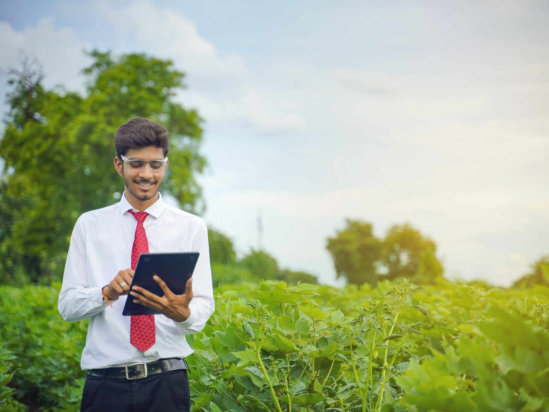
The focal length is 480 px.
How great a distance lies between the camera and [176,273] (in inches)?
81.9

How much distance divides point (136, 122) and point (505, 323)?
2152mm

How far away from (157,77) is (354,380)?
27.1 m

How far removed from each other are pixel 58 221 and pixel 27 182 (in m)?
3.23

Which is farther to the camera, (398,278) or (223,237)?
(223,237)

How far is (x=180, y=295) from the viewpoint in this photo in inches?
85.3

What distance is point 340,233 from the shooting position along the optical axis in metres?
41.2

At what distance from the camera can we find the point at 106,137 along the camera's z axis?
23.2 m

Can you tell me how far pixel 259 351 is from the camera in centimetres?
183

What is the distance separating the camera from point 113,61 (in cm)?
2769

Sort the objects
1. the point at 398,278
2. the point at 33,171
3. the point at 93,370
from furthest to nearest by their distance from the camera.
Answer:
the point at 33,171
the point at 398,278
the point at 93,370

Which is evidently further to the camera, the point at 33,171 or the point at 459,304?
the point at 33,171

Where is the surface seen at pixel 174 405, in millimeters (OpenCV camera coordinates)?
(-473, 946, 2284)

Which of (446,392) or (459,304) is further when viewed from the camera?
(459,304)

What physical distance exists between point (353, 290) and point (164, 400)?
10.8 ft

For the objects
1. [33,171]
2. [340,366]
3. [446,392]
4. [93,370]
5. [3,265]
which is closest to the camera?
[446,392]

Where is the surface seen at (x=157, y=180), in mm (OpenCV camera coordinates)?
(-611, -133, 2524)

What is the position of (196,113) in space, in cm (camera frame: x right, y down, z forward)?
(-463, -551, 2875)

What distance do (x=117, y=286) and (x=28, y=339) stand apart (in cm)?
438

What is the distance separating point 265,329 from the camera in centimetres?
192

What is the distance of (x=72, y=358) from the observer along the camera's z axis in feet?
15.0

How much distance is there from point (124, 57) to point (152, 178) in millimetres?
27462

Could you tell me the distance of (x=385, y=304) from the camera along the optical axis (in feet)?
5.93
